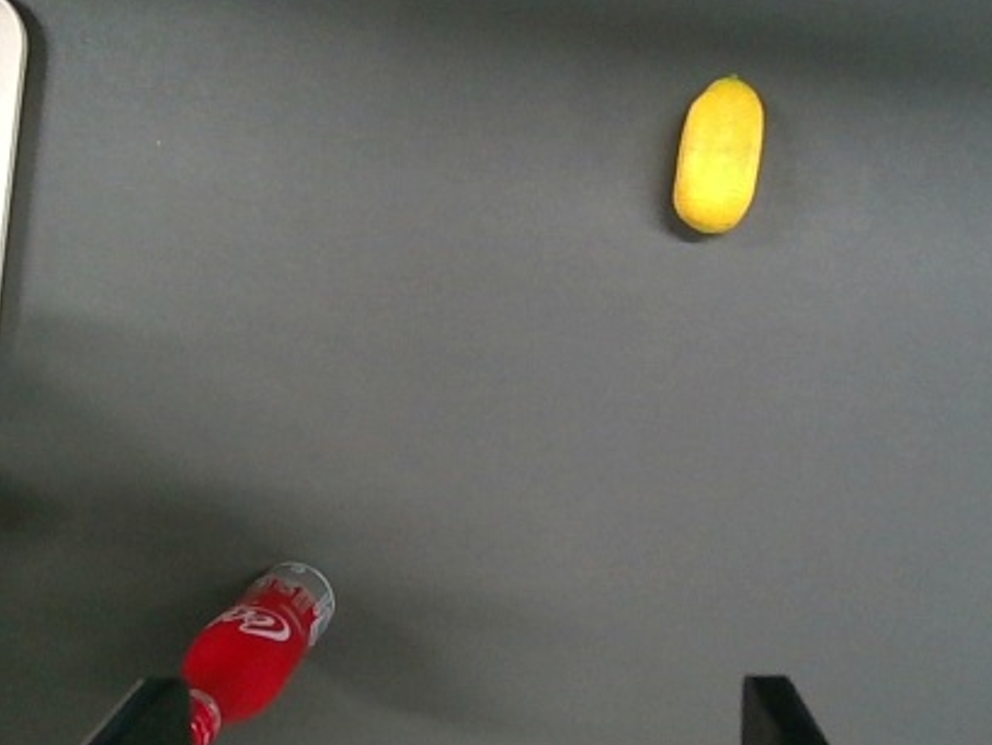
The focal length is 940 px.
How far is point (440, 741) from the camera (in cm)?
61.0
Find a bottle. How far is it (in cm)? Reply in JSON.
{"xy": [243, 658], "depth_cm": 47.5}
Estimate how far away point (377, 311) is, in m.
0.585
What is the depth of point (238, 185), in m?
0.581
